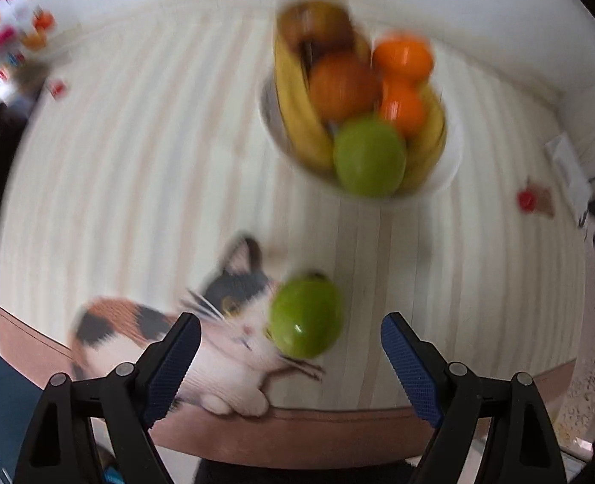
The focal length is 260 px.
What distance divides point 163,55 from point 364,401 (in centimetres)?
46.5

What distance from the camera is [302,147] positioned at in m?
0.198

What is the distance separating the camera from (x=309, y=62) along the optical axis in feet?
0.543

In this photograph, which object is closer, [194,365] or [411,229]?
[194,365]

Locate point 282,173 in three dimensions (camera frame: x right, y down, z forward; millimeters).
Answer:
(-13, -61, 230)

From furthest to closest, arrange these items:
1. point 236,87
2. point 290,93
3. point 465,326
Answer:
point 236,87 > point 465,326 > point 290,93

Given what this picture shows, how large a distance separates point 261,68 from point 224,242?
200 millimetres

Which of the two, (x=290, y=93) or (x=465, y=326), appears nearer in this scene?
(x=290, y=93)

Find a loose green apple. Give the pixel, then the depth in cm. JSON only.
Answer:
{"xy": [306, 317], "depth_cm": 16.7}

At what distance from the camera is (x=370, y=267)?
0.223 meters

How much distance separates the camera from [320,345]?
0.168 meters

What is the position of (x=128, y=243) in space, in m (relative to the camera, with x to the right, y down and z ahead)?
(-0.163, 0.001, 0.215)

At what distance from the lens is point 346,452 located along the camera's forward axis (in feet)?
0.641

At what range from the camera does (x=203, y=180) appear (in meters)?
0.226

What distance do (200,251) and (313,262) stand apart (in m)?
0.100

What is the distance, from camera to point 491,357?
0.215 meters

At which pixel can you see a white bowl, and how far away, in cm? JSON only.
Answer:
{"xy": [272, 123], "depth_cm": 20.5}

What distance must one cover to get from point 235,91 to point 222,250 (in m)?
0.171

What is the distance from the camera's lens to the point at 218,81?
0.799 ft
